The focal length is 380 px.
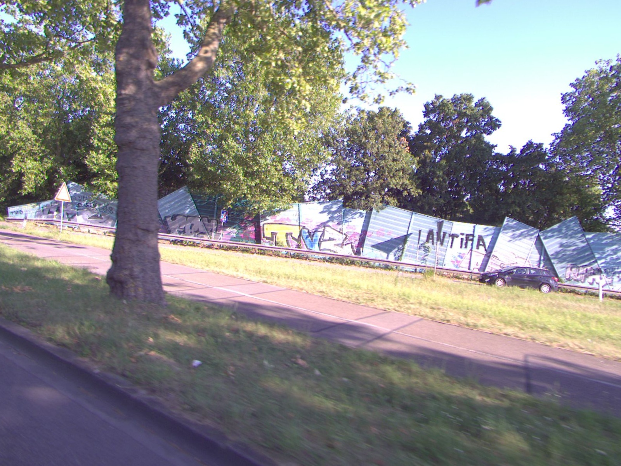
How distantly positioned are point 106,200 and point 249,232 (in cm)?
1207

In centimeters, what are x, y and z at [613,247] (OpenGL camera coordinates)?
(2199, -104, -2683)

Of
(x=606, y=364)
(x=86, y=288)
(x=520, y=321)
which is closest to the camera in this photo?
(x=606, y=364)

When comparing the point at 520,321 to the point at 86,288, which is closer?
the point at 86,288

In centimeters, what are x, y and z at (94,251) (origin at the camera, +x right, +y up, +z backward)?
(-821, -71, -1498)

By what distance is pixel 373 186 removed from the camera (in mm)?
29096

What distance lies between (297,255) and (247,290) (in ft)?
64.2

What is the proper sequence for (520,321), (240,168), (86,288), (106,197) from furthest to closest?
(106,197) > (240,168) > (520,321) > (86,288)

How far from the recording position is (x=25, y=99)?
40.0 m

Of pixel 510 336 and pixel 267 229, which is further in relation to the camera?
pixel 267 229

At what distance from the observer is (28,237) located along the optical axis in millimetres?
19256

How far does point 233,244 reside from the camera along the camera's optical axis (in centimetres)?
2891

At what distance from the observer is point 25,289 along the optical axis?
6.02m

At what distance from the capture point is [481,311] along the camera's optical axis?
10.4m

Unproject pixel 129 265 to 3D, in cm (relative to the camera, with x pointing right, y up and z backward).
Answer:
(-242, -43, -525)

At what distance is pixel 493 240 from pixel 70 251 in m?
26.2

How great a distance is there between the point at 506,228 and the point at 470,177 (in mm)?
7417

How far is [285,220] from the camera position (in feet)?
97.6

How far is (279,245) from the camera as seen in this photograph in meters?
29.7

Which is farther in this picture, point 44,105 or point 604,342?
point 44,105

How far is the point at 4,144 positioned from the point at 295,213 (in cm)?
2561

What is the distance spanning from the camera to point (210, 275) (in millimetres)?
11959

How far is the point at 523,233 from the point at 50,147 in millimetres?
40972
